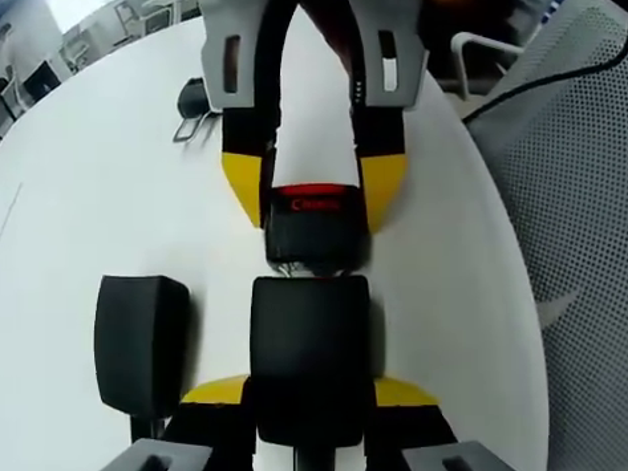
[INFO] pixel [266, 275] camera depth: 148 mm
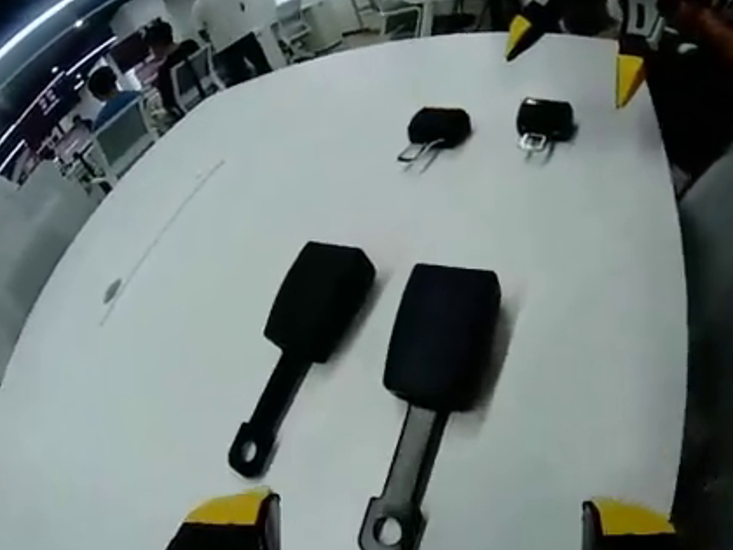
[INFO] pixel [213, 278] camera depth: 309 mm
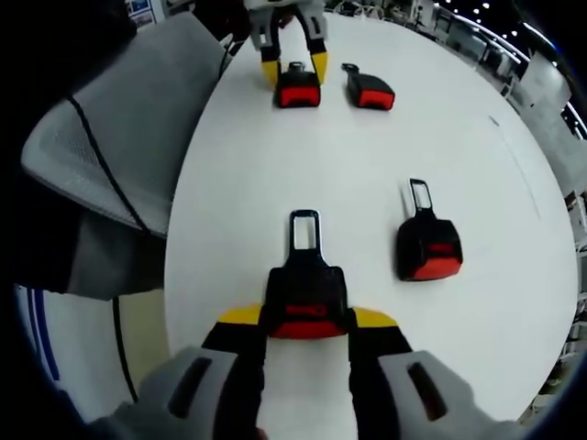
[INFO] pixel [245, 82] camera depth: 245 mm
